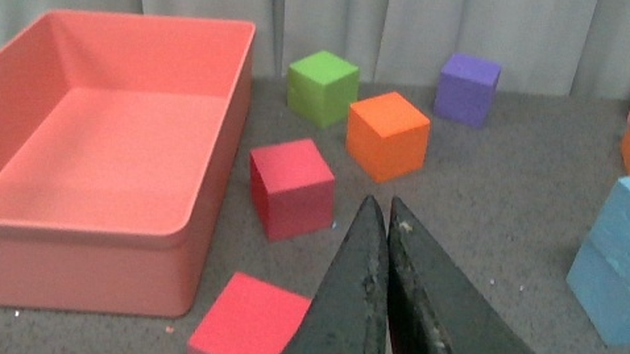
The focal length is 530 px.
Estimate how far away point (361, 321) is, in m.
0.066
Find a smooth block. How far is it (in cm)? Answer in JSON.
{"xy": [291, 179], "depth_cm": 44.6}
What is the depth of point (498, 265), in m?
0.458
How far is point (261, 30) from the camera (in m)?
0.680
